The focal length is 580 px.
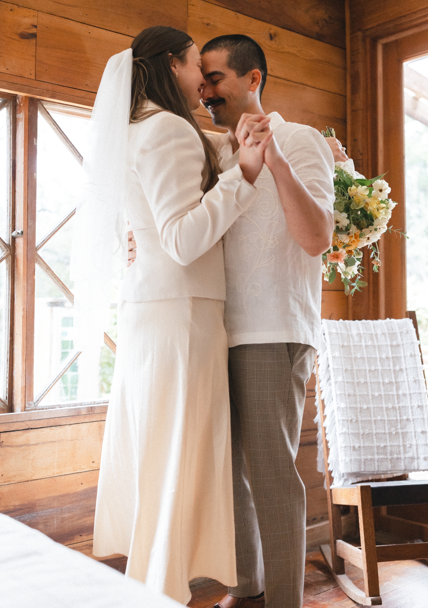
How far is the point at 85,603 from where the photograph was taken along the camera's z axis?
459 mm

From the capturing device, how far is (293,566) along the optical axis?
1.43m

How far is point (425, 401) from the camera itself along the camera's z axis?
2140 mm

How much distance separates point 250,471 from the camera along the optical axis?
148 cm

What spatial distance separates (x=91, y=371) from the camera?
1858 mm

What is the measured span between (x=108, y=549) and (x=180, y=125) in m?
1.01

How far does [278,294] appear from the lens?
1.45 m

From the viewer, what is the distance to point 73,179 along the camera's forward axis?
6.42 ft

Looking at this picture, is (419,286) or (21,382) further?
(419,286)

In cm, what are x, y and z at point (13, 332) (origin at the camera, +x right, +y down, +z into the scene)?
(-62, 9, 181)

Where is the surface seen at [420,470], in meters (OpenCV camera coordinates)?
(0.74, 0.60, 2.08)

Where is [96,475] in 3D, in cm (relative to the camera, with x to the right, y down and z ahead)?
(-38, 55, 188)

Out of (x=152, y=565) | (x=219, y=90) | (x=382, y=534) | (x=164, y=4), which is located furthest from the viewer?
(x=382, y=534)

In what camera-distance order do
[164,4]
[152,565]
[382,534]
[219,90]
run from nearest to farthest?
[152,565]
[219,90]
[164,4]
[382,534]

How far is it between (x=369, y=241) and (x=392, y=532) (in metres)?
1.41

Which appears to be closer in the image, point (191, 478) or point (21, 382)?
point (191, 478)

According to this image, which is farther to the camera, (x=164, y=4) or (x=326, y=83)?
(x=326, y=83)

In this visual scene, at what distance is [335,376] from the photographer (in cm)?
213

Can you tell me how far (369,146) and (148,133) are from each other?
1624 millimetres

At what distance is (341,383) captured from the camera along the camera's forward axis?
2120 mm

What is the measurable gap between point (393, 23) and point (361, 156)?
1.86 ft

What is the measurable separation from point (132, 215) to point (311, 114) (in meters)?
1.43

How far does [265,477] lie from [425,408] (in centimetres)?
94
